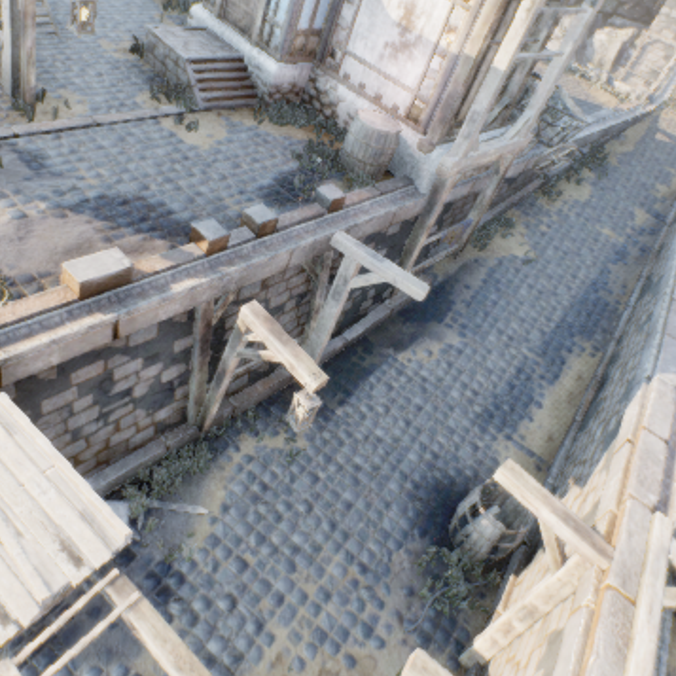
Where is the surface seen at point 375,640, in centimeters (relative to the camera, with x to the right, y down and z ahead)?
(50, 427, 916)

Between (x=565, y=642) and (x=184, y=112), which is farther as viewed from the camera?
(x=184, y=112)

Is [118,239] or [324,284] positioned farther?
[324,284]

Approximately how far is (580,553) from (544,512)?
0.56 meters

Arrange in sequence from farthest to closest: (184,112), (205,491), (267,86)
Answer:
(267,86), (184,112), (205,491)

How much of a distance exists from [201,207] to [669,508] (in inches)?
306

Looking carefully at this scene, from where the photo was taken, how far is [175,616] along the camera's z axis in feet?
27.7

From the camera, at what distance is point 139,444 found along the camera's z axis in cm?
945

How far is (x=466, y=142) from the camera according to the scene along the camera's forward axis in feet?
36.9

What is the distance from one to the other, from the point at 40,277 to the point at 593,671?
24.1ft

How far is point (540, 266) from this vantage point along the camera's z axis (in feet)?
53.2

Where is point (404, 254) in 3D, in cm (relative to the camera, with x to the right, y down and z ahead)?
(140, -186, 1314)

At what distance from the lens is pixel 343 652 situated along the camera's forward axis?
8.90 m

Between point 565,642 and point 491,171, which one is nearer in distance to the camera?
point 565,642

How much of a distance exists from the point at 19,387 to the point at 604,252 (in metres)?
15.4

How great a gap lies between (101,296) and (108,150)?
12.2 feet

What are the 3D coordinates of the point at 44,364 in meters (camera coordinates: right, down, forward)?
(-3.41, 0.29, 6.88)

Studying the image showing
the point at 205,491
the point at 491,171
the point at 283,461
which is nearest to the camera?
the point at 205,491

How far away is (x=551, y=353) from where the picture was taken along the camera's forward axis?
14.4 m

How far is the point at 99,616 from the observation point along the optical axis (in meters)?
8.14

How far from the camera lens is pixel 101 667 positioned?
25.5ft

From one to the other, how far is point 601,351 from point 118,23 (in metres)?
14.0

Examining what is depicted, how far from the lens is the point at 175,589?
8682 millimetres
